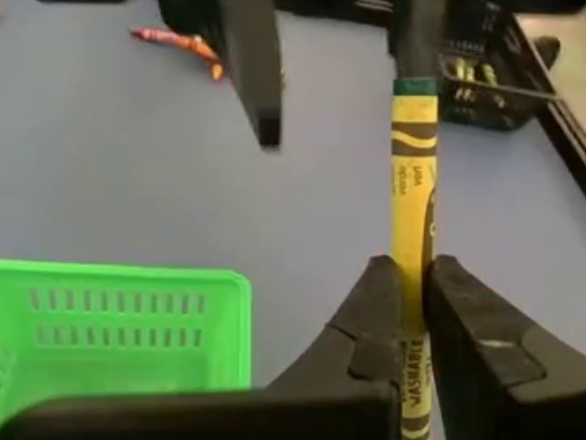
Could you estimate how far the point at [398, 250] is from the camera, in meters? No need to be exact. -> Roughly 0.10 m from the viewpoint.
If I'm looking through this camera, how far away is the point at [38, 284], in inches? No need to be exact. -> It's roughly 10 in from the lens.
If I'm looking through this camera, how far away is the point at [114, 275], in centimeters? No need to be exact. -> 25 cm, roughly.
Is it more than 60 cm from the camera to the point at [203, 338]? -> no
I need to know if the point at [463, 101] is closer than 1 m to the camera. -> yes
